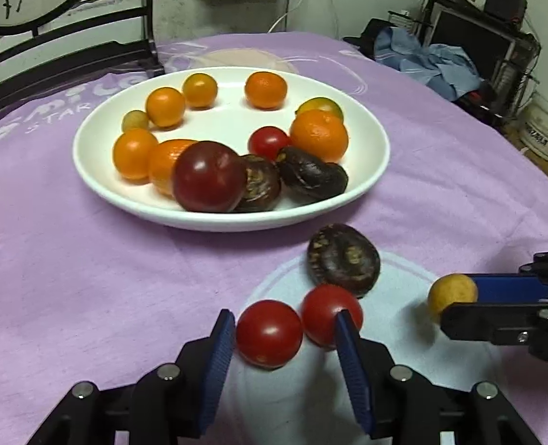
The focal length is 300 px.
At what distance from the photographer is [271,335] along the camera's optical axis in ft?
0.381

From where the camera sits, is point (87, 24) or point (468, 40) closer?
point (87, 24)

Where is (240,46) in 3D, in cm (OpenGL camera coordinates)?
(-6.0, 30.7, -45.0)

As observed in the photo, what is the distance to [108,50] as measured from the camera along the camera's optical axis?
333 millimetres

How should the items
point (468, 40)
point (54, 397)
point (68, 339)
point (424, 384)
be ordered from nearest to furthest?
point (424, 384) < point (54, 397) < point (68, 339) < point (468, 40)

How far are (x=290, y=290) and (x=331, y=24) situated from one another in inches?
54.69

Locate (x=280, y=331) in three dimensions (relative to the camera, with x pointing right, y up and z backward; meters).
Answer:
(0.002, -0.046, -0.118)

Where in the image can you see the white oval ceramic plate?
[91, 167]

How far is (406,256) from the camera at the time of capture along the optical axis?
0.601 feet

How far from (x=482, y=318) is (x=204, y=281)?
138 millimetres

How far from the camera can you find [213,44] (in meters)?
0.456

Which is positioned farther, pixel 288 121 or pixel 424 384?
pixel 288 121

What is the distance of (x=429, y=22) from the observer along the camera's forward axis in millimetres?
1143

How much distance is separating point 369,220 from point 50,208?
239 mm

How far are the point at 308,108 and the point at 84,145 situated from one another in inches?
7.28

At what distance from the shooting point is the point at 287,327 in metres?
0.120

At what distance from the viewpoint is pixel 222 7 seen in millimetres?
880

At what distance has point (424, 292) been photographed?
0.540ft
